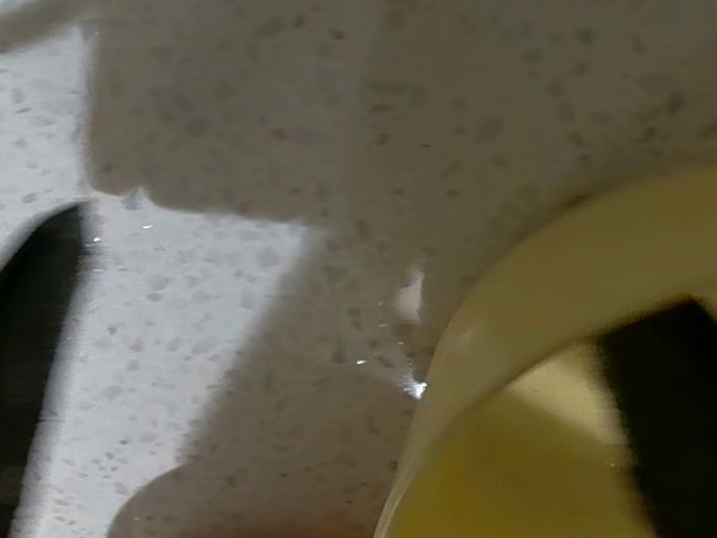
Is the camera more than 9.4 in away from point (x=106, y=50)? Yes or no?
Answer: No.
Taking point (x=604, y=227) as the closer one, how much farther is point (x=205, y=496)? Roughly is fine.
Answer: 2 in.
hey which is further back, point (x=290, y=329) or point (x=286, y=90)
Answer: Point (x=290, y=329).
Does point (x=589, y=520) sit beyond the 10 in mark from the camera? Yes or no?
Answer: No.
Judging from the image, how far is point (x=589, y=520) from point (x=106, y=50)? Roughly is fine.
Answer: 6 in.
